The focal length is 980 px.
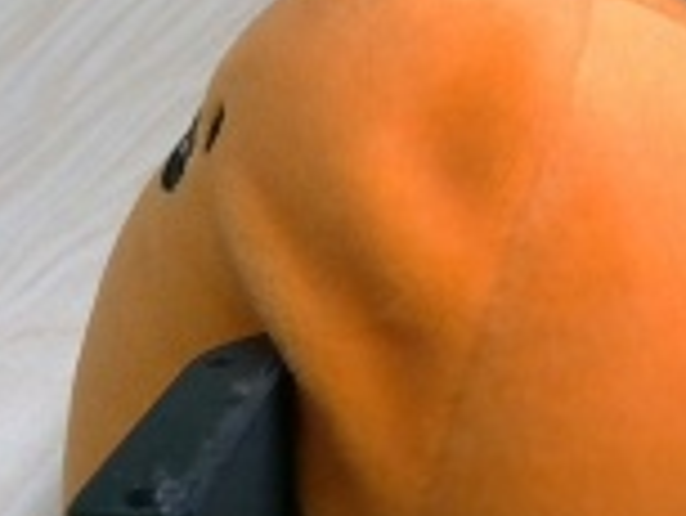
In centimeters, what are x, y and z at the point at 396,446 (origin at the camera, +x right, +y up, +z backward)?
(0.5, -1.6, -8.0)

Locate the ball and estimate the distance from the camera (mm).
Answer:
(499, 424), 77 mm

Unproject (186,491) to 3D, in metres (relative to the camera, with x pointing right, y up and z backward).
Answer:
(-0.011, -0.016, -0.069)

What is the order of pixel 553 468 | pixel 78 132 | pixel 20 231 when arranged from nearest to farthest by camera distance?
pixel 553 468
pixel 20 231
pixel 78 132

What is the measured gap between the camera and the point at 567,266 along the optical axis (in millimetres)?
77

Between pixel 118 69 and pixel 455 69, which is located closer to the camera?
pixel 455 69

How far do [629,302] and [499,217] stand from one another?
0.013 m

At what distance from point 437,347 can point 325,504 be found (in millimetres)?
18

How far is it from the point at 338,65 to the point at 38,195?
0.614ft

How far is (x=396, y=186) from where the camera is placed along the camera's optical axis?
8.4cm

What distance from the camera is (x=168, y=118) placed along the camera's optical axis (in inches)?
11.35

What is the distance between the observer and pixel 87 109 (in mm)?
288

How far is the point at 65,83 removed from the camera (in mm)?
295

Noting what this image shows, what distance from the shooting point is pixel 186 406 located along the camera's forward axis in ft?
0.270

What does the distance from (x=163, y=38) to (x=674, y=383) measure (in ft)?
0.866

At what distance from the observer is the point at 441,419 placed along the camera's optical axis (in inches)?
3.11

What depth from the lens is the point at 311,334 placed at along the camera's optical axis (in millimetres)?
86

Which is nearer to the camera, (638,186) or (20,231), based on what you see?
(638,186)
